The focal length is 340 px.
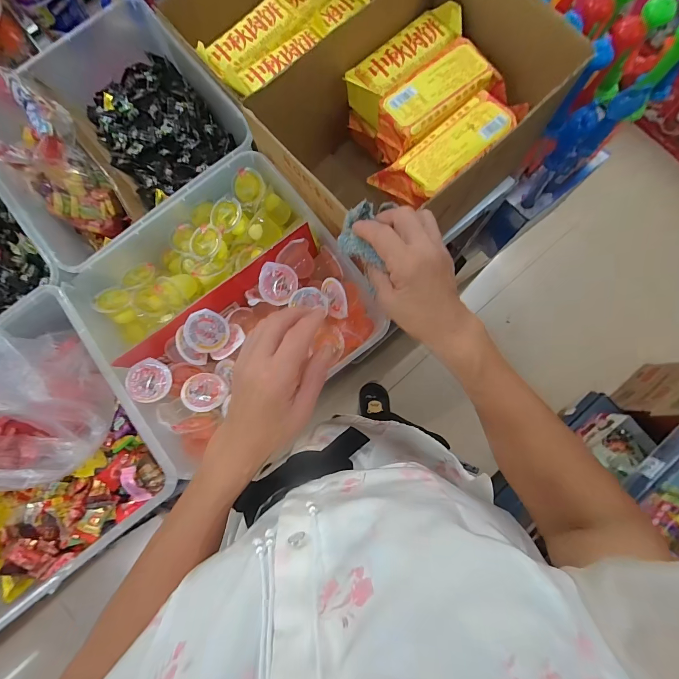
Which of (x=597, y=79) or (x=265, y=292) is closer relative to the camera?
(x=265, y=292)

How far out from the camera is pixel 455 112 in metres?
0.41

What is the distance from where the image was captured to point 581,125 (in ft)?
1.54

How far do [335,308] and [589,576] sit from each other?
316 millimetres

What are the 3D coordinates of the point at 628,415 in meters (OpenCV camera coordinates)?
(0.835, 0.219, 0.977)

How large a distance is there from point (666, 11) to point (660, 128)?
124.9 cm

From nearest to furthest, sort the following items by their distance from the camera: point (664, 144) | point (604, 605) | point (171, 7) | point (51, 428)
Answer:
point (604, 605)
point (51, 428)
point (171, 7)
point (664, 144)

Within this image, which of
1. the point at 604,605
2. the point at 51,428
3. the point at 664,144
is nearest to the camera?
the point at 604,605

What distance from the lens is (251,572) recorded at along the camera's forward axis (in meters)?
0.23

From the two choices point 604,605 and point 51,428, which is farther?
point 51,428

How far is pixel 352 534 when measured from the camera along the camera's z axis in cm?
22.8

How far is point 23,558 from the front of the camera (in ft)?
1.34

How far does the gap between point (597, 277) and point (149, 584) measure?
6.227 ft

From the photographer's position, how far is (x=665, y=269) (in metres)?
1.38

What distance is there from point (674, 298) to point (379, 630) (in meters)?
1.79

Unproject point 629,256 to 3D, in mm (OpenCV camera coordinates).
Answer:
(1246, -357, 1455)

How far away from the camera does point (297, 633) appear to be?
0.19m

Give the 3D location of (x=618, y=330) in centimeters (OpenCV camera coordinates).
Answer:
(124.2, -3.9, 150.6)

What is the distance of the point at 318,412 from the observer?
4.246 ft

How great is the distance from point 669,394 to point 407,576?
126.6cm

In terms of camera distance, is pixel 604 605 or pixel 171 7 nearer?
pixel 604 605

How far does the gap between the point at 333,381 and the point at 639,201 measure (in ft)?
4.79

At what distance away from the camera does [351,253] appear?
322mm
